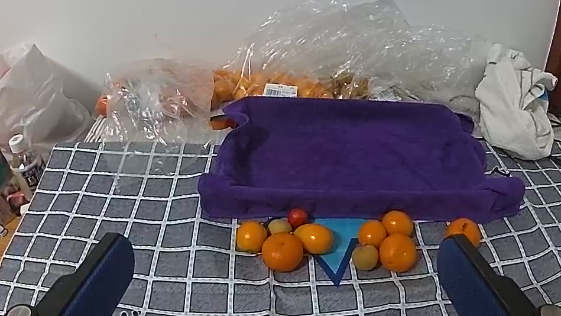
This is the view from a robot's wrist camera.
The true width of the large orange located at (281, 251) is 4.1 cm.
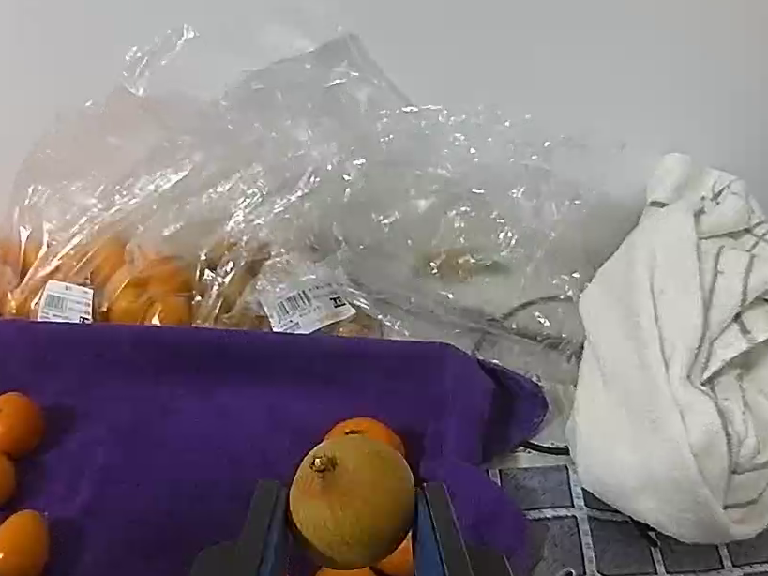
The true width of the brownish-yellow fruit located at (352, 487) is 2.5 cm.
